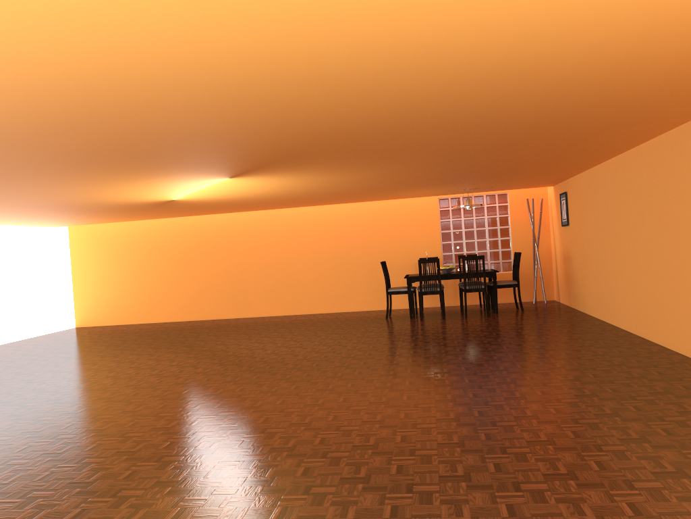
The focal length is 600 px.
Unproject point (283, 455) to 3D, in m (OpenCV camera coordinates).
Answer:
(-0.30, 0.96, 2.93)

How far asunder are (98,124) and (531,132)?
2812mm

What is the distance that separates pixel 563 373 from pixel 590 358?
0.58 m

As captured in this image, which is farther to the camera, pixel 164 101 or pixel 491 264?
pixel 491 264

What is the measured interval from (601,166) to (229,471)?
5.24 m

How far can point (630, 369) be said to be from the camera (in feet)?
13.8

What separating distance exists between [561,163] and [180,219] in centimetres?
633

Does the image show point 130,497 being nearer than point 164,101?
Yes

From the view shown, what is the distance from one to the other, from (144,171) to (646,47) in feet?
11.9

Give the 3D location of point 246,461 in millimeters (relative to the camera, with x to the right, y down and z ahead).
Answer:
(-475, 968, 2876)

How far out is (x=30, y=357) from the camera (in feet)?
23.1

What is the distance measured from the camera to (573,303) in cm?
806

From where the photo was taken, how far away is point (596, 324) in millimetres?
6482

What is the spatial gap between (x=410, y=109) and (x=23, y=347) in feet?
22.7

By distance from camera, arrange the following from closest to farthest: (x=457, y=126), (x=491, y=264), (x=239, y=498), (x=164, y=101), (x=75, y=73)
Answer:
(x=75, y=73)
(x=239, y=498)
(x=164, y=101)
(x=457, y=126)
(x=491, y=264)

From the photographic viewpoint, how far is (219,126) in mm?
3321

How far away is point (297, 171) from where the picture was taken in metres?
5.32

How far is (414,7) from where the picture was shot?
1.87 m

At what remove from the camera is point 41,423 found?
388 cm

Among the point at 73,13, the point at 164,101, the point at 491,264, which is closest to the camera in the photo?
the point at 73,13

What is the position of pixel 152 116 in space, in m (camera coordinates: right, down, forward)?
(-0.97, -0.72, 3.01)

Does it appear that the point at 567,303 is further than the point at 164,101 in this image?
Yes

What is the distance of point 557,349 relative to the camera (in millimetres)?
5161
